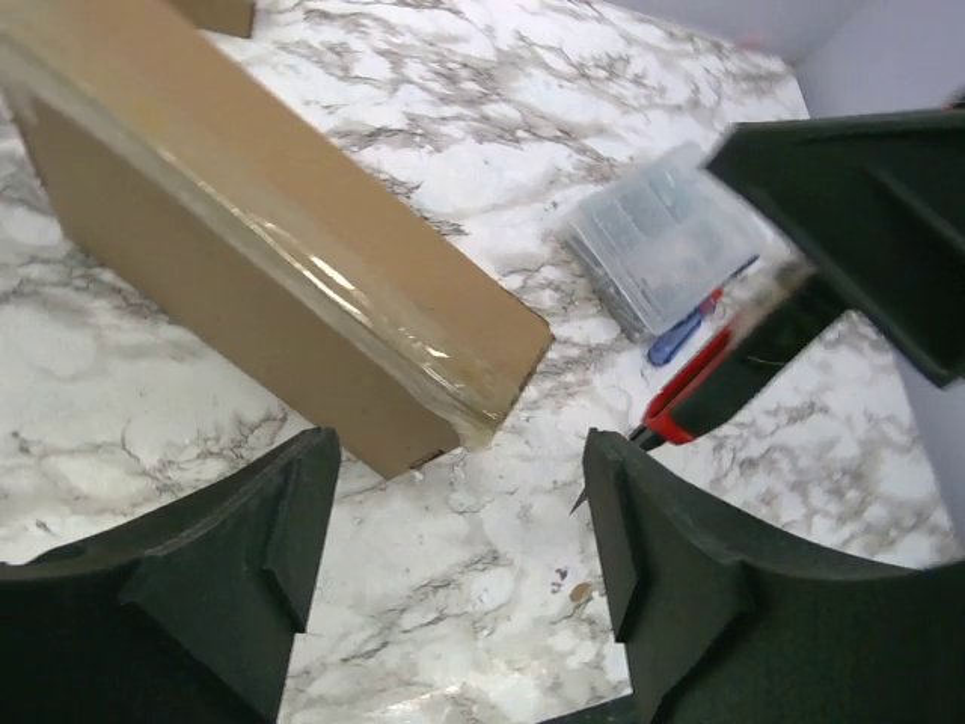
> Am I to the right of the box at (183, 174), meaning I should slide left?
yep
